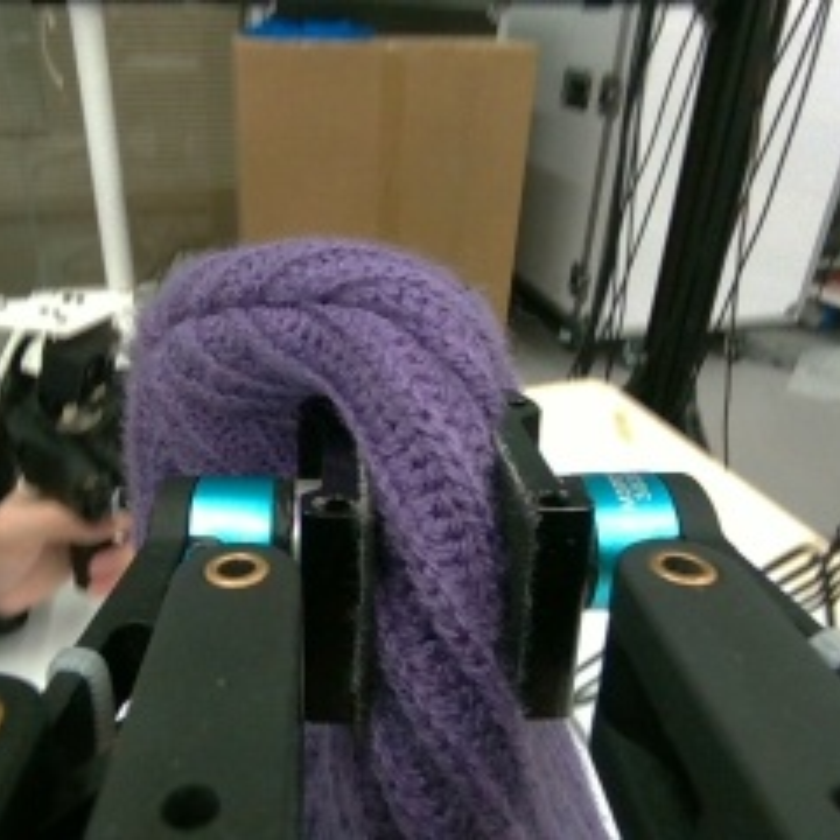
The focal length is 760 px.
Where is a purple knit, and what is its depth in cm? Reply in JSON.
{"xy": [288, 323], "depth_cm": 10.2}
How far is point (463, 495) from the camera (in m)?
0.090
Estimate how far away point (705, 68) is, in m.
1.255
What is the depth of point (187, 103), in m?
2.149
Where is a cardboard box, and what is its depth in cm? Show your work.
Position in the image: (379, 141)
Edge pixels: (239, 178), (523, 178)
Apparent span = 523 - 239 = 284 px
Real span ~ 71.7 cm
Depth = focal length * real span / apparent span = 760 * 71.7 / 284 = 191.9 cm
